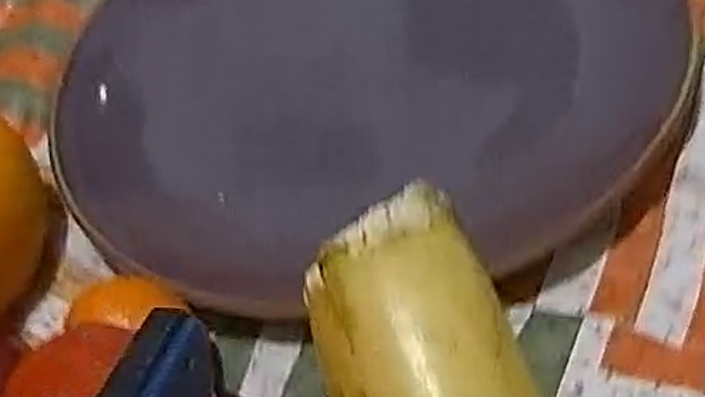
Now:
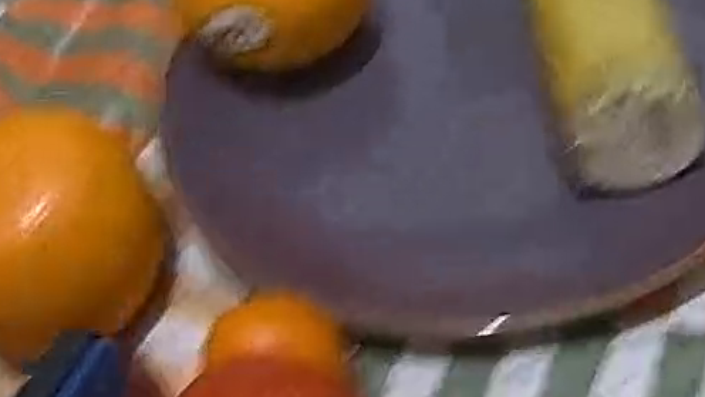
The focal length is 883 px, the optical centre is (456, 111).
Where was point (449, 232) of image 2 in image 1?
[321, 214]
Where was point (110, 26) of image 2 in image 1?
[26, 23]
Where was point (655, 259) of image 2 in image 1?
[519, 238]
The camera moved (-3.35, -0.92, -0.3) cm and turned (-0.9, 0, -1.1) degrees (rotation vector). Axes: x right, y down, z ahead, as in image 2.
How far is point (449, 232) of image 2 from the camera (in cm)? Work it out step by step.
In image 1: (321, 214)
Lens distortion: small
Without the rotation = (321, 214) rotated by (0.9, 0, 1.1) degrees = (319, 197)
Disparity in x = 319 - 449 = -130 px
Pixels from centre = 319 - 456 = -137 px
Depth = (focal length · move right - pixels from centre · move ahead) / disparity = (883 · (-3.35) - (-137) · (-0.3)) / (-130) = (-2958.05 - 41.1) / (-130) = -2999.15 / (-130) = 23.1 cm
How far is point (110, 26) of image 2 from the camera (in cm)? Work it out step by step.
In image 1: (26, 23)
Lens distortion: too large to triangulate
Estimated depth ≈ 29.3 cm
